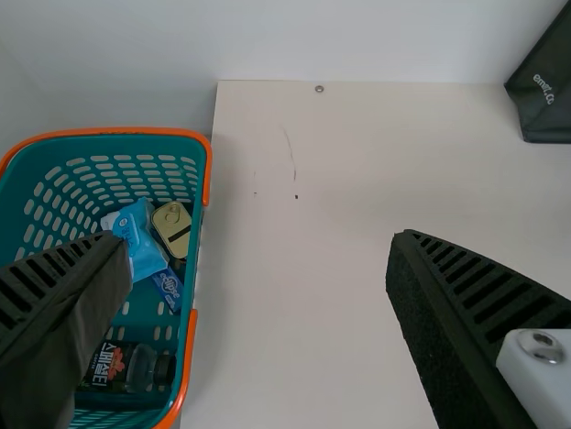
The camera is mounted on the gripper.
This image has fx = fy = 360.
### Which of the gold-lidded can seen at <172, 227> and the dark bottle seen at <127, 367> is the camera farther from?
gold-lidded can

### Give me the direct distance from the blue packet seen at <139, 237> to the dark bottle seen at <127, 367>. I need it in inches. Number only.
7.4

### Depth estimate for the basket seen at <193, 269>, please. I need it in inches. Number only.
15.3

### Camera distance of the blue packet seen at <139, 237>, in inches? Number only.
21.8

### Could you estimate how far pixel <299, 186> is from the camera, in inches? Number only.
19.9

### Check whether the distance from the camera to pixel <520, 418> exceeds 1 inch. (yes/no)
yes

